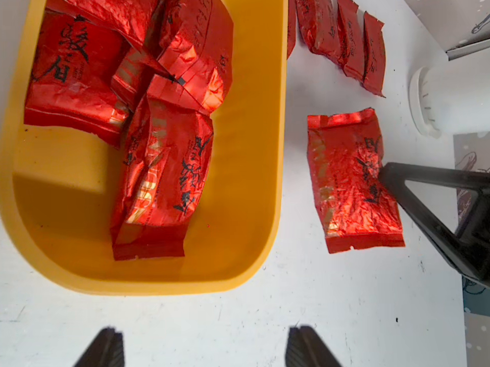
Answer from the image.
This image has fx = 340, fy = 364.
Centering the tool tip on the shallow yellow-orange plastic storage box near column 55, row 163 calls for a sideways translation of 8.8 cm to the left.
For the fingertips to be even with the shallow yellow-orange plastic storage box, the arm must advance 11.0 cm.
